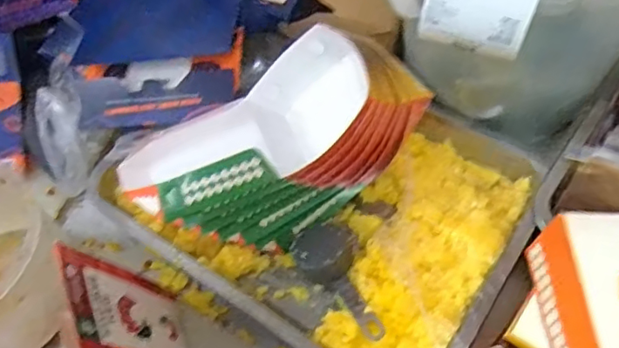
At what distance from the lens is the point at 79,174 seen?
59.5 cm

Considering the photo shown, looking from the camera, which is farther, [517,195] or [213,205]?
[517,195]

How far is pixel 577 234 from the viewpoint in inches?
14.63

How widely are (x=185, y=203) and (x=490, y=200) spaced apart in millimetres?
291

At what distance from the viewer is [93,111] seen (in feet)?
1.962

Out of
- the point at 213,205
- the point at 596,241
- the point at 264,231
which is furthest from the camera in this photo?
the point at 264,231

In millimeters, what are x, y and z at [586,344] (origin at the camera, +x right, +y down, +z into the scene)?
(167, 103, 341)

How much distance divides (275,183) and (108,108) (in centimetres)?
21.0

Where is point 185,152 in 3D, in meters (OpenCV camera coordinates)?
(-0.119, -0.020, 0.535)

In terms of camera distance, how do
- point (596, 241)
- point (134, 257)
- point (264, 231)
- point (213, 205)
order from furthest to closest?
1. point (134, 257)
2. point (264, 231)
3. point (213, 205)
4. point (596, 241)

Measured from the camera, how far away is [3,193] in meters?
0.541

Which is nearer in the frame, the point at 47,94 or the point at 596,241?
the point at 596,241

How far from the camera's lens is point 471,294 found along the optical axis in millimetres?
503

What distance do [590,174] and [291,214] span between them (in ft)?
0.952

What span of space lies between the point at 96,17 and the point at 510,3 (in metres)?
0.462

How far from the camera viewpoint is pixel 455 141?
61.3 centimetres

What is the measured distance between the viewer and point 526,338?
424mm

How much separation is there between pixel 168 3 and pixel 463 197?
0.398m

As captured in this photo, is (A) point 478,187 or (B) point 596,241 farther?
(A) point 478,187

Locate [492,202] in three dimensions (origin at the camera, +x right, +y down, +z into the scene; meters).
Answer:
(0.176, 0.028, 0.549)

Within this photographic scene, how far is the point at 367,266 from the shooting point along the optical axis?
520 millimetres

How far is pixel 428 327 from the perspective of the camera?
1.584ft

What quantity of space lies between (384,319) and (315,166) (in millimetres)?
150
